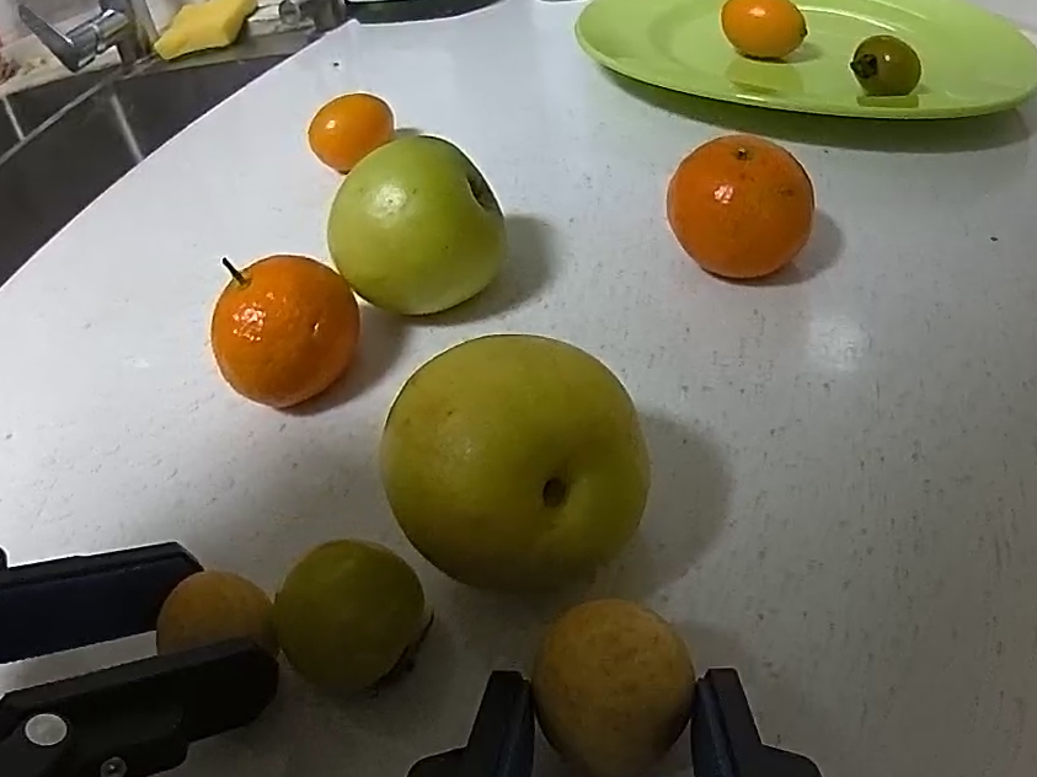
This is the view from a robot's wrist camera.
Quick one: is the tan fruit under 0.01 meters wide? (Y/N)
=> N
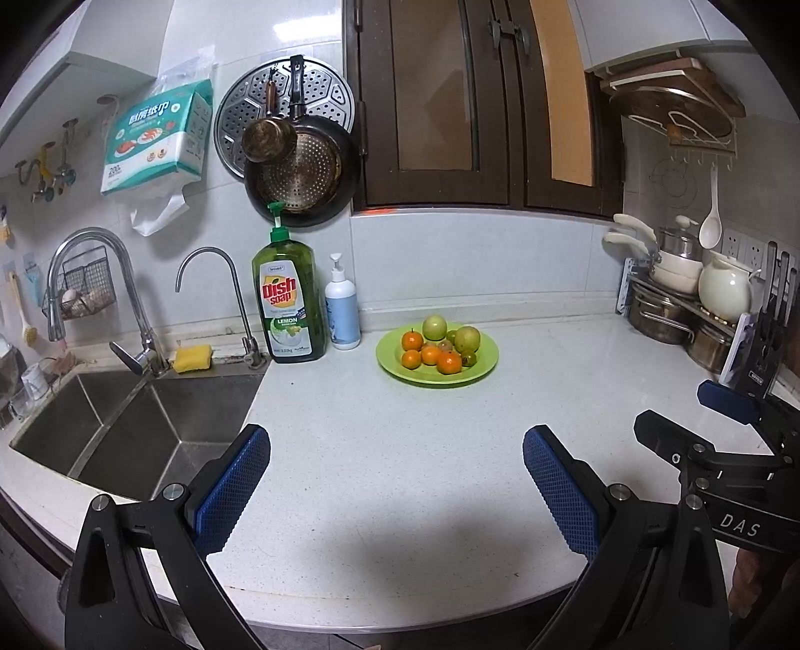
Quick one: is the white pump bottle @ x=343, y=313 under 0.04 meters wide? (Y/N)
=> N
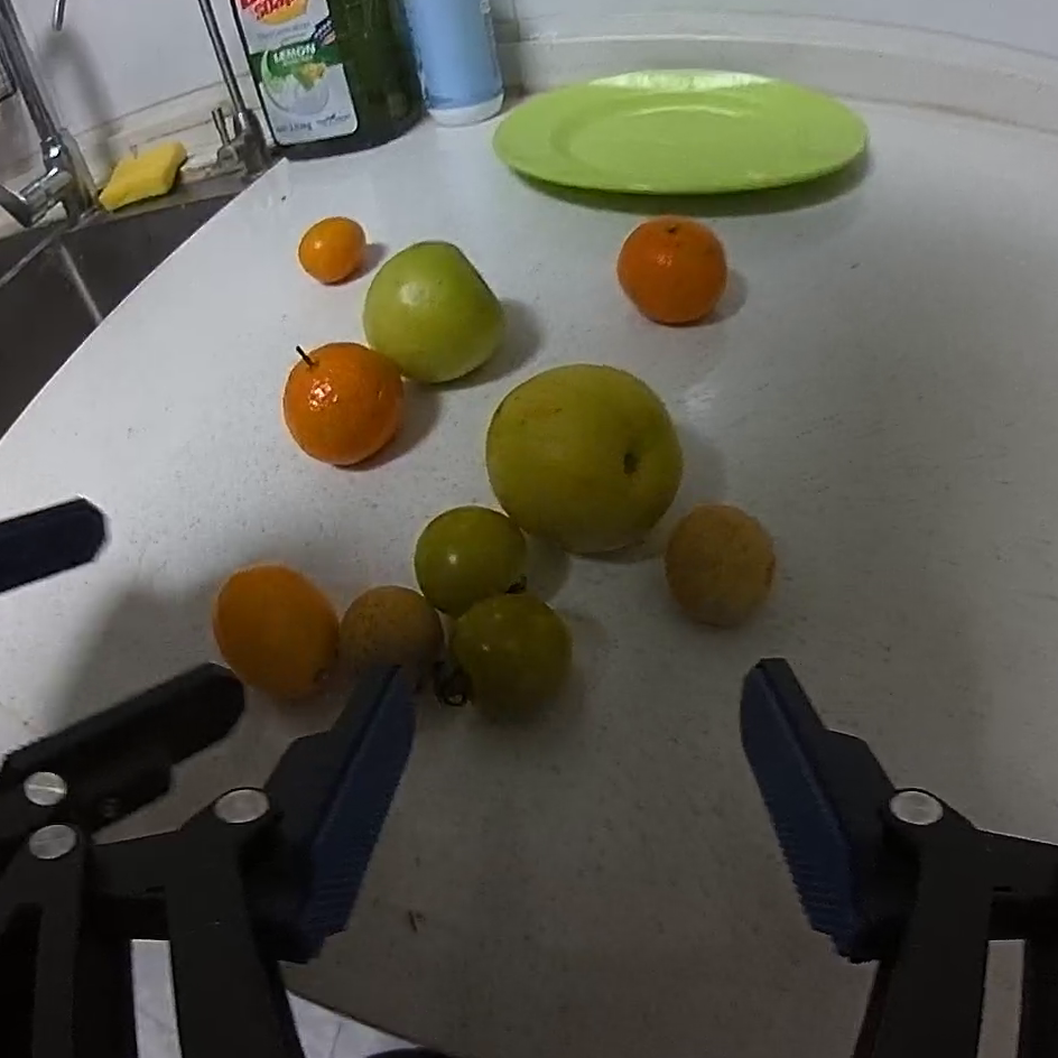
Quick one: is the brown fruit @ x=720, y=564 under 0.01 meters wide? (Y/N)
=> N
